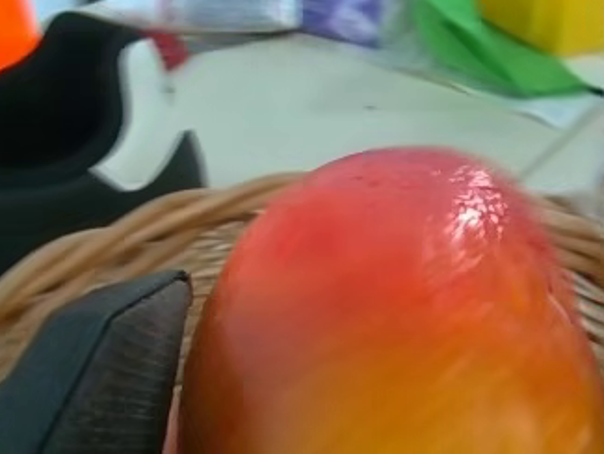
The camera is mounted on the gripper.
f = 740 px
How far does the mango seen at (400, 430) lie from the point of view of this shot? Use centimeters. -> 7.4 centimeters
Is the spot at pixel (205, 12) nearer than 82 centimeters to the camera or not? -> yep
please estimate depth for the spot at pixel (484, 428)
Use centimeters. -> 7.4 centimeters
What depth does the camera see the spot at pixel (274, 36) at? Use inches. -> 21.2 inches
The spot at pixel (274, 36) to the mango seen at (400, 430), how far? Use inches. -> 19.4 inches
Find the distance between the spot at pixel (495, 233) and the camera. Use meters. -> 0.095 meters
